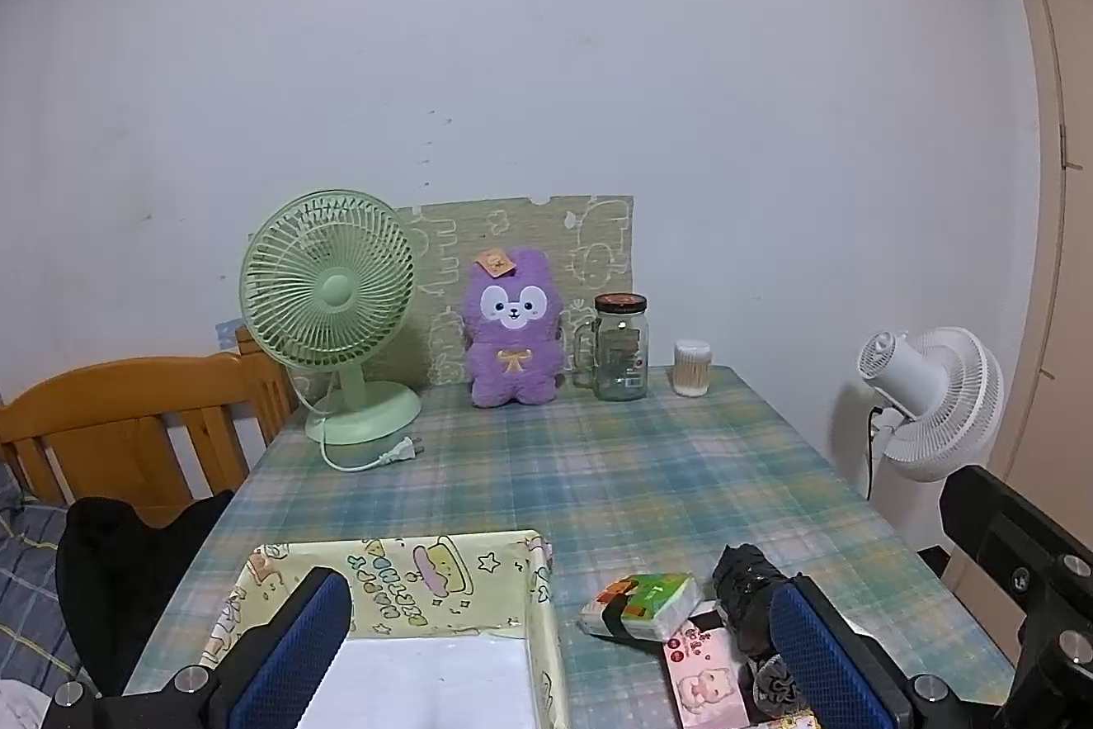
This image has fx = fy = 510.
1. In a right-to-left scan of the image, is the green desk fan located at (334, 321) met before or after the midpoint?
After
2. To bring the green desk fan located at (334, 321) horizontally closer to the green tissue pack located at (643, 603), is moving it rightward in the image the wrong way?
No
3. With pixel x increasing to the right, is the black rolled cloth located at (746, 594)'s x-coordinate minus the image centre's x negative or positive?
Positive
4. Assuming the lens faces north, is the purple plush west or east of the white floor fan located at (928, 404)?
West
5. For someone facing the lens head-on, which arm, left or right, could reach the black rolled cloth located at (746, 594) without crossing their body?
Left
